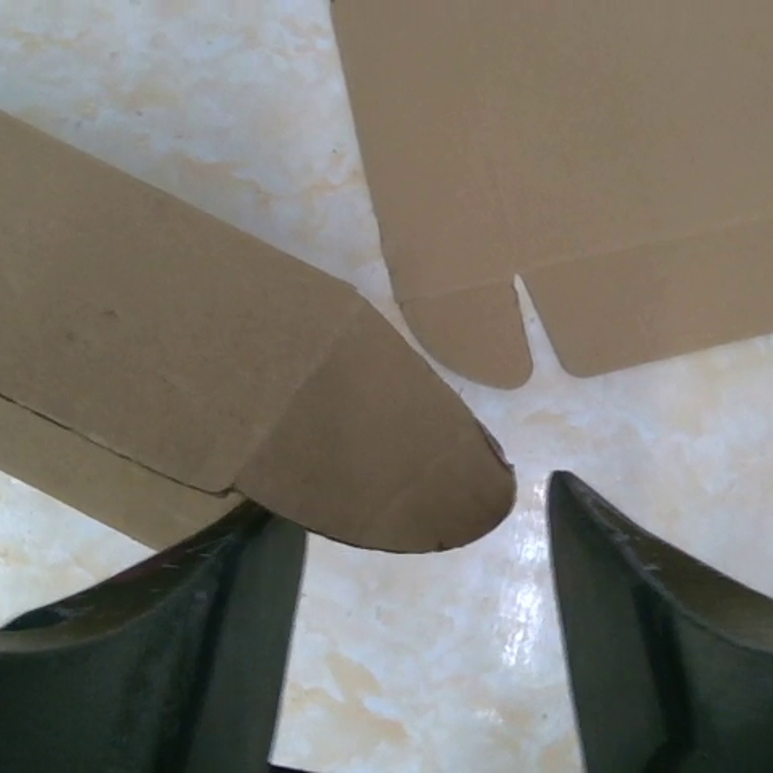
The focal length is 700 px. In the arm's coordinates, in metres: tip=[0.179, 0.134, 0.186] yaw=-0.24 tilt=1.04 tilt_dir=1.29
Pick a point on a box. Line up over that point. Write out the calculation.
Box: at (58, 318)
Spot straight below the gripper: (426, 487)
Offset right in the picture ≈ -0.067 m
Offset up in the picture ≈ 0.028 m
Picture right, in the arm's axes = (cos(yaw), sin(yaw)) = (cos(-0.24), sin(-0.24)) = (0.971, -0.238)
Picture up, in the arm's axes = (-sin(yaw), cos(yaw)) = (0.238, 0.971)
Move = offset right × picture right + offset up × picture up = -0.067 × (0.971, -0.238) + 0.028 × (0.238, 0.971) = (-0.058, 0.043) m
New position = tip + move = (0.179, 0.134) + (-0.058, 0.043) = (0.121, 0.177) m
Length of the move = √((-0.058)² + 0.043²) = 0.072 m
Lined up before the move (within 0.02 m)? 0.072 ≥ 0.02, so no
